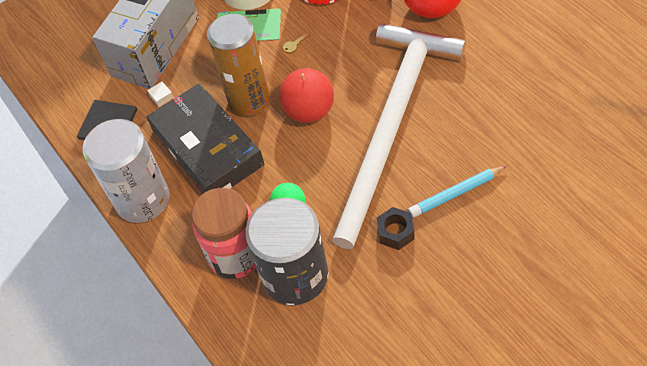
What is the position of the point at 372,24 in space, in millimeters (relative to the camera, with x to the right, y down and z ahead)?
(64, -208, 1143)

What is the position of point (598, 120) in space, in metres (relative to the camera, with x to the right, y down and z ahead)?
(0.324, -0.074, 1.030)

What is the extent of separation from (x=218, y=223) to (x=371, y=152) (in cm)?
21.6

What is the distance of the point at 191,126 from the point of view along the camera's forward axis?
104.2 cm

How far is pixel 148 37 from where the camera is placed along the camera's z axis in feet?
3.525

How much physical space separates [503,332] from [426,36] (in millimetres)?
389

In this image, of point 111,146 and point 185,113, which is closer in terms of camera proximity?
point 111,146

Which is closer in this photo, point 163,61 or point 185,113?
point 185,113

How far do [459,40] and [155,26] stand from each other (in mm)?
377

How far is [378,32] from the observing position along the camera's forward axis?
3.618ft

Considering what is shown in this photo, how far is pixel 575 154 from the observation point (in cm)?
100.8

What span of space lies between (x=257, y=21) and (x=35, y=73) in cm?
30.1

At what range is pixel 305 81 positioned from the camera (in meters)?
1.025

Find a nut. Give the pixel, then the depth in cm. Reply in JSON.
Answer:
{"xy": [395, 218], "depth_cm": 97.4}

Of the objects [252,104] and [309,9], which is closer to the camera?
[252,104]

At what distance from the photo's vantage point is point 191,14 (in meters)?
1.157

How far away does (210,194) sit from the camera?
2.976 feet

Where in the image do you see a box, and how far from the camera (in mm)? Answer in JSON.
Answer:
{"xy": [205, 140], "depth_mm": 1029}

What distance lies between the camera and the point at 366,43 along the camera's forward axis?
3.695 feet
